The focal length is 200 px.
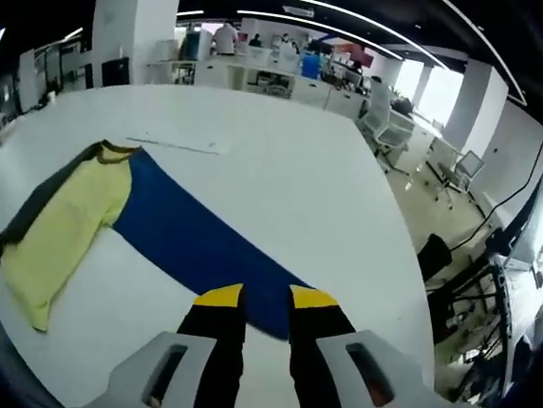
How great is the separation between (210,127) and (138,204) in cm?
33.3

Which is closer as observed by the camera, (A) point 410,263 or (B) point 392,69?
(A) point 410,263

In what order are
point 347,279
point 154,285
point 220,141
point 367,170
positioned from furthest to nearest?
point 367,170, point 220,141, point 347,279, point 154,285

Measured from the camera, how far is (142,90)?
75.3 centimetres

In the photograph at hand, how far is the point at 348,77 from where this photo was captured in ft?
9.530

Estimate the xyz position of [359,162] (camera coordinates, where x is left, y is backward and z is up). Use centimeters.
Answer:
(-26.1, -54.9, 12.2)

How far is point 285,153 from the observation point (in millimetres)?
491

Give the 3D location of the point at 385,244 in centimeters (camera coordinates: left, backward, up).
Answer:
(-21.6, -33.1, -7.8)

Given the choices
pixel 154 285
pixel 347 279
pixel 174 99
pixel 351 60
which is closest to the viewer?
pixel 154 285

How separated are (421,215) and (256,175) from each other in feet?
7.331

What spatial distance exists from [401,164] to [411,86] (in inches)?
196.53

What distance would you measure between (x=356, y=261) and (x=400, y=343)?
15.9 cm

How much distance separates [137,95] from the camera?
0.697 meters

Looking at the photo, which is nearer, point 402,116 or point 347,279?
point 347,279

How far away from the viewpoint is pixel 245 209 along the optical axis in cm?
33.3

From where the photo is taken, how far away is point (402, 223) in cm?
38.6

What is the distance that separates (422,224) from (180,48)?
3.463 meters

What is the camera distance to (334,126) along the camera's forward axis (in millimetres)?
729

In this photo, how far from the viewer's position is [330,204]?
383mm

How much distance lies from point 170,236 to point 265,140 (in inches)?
14.47

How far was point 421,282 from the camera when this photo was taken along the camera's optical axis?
27.5 centimetres

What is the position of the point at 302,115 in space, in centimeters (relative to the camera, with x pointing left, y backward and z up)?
(-12.5, -74.5, 35.2)

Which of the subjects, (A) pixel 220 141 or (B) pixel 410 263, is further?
(A) pixel 220 141
